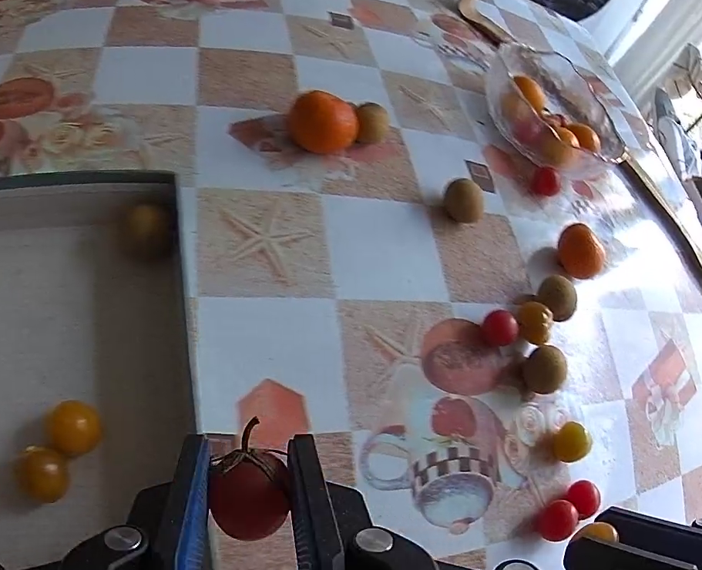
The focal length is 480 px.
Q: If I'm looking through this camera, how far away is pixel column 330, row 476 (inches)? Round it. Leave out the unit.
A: 8
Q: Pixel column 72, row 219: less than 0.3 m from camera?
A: yes
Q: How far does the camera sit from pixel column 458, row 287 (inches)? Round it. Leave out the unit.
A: 10
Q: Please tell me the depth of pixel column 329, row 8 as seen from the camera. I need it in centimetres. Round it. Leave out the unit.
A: 36
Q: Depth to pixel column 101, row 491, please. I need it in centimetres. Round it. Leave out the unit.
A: 15
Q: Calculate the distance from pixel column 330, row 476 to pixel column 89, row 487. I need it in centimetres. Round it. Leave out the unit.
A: 10
